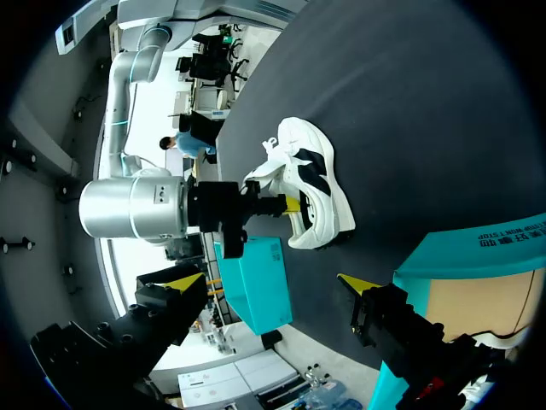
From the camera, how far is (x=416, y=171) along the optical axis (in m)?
0.19

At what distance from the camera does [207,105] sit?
309.5 centimetres

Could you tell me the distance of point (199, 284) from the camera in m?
0.09

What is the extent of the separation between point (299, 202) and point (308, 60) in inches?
14.09

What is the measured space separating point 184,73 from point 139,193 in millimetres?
4669

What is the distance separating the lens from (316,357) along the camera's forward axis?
1582mm

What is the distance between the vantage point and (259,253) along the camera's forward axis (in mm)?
504

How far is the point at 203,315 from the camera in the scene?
8.961 ft

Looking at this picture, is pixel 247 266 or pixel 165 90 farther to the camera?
pixel 165 90

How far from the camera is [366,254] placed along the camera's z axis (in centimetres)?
28.6

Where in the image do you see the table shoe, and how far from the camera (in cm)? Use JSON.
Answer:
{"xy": [314, 184], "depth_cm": 29.8}

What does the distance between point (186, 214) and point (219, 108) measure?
2723mm

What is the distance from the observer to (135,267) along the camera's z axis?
2.37 metres

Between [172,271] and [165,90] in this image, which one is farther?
[165,90]

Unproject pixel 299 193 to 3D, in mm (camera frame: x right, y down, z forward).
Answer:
(52, -29, 326)

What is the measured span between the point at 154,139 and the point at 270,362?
453.2cm

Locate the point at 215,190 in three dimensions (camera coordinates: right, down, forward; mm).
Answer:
(-82, -28, 254)

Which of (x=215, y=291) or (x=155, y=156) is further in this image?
(x=155, y=156)
